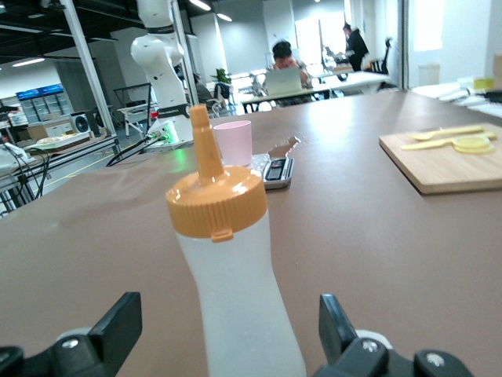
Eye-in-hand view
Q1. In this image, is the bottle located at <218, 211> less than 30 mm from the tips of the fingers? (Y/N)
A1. N

